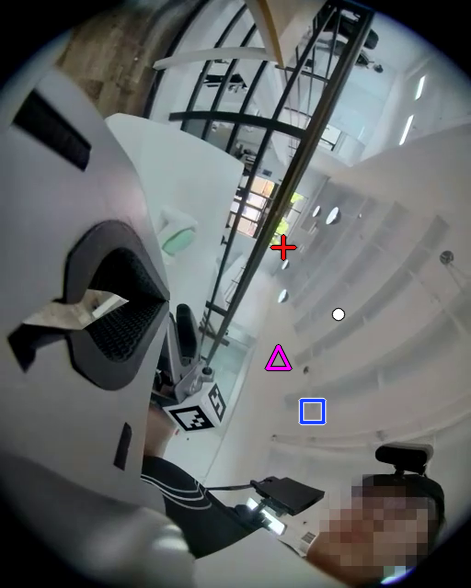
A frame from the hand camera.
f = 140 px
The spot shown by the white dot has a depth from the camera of 375 cm.
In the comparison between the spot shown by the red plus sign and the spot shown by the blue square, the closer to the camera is the spot shown by the blue square.
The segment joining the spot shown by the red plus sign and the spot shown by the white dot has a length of 477 cm.
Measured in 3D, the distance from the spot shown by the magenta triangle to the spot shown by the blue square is 223 cm.
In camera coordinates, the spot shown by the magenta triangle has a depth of 475 cm.
